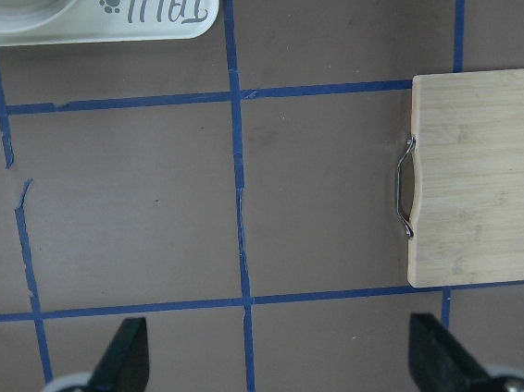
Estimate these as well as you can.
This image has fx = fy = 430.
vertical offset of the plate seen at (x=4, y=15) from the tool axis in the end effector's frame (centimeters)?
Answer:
Up: 18.2 cm
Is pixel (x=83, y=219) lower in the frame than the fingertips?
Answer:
No
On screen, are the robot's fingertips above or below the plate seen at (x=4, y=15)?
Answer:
Below
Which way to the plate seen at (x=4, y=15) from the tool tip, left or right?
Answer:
Left
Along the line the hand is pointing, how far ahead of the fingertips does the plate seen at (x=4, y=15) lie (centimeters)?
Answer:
29.1 cm
